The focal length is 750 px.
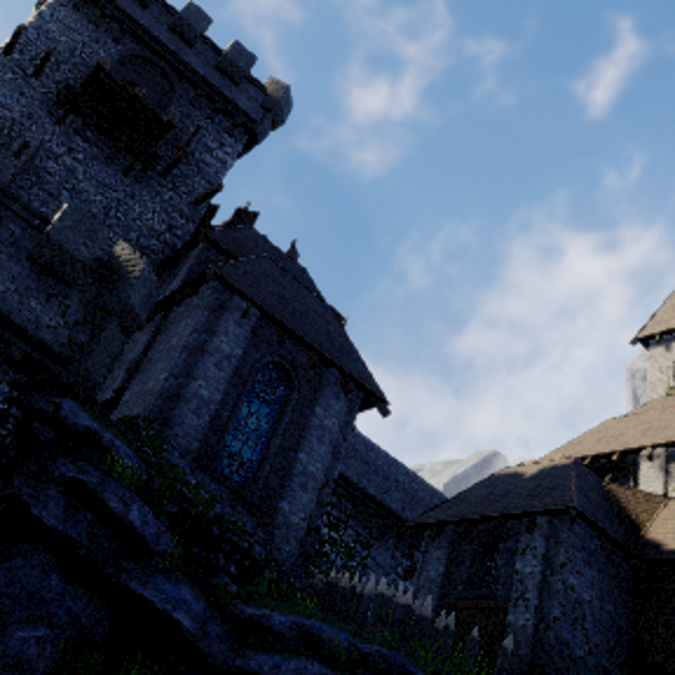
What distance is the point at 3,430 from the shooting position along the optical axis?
17.0 m

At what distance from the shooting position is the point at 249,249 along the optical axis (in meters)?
27.1

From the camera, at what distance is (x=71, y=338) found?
18182 millimetres

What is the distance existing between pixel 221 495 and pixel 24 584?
545 centimetres

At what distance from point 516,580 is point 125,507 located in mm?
12496

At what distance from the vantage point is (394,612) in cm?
2026

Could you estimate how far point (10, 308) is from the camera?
684 inches

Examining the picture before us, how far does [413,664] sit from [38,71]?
72.8ft

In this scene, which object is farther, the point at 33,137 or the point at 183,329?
the point at 33,137

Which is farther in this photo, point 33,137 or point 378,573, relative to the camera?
point 378,573

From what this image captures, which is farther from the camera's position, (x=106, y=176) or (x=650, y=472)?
(x=650, y=472)

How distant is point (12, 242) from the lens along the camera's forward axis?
17754 millimetres

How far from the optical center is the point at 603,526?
2415cm

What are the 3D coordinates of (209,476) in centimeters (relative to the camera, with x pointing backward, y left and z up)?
(-1990, 341, -346)

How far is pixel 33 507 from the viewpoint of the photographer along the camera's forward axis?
16.1 metres

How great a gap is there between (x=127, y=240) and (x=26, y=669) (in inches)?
603

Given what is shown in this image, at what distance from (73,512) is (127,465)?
1676mm

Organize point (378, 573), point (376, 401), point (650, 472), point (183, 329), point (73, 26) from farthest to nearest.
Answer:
point (378, 573), point (650, 472), point (73, 26), point (376, 401), point (183, 329)

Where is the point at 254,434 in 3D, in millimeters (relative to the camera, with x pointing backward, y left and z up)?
(-21661, 2459, -2593)

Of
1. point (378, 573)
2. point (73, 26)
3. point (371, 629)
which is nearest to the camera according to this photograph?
point (371, 629)

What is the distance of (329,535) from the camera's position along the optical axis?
37.4 meters

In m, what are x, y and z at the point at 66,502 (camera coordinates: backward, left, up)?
(-16.27, 5.88, -3.45)

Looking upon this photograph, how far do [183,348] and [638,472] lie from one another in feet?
63.1
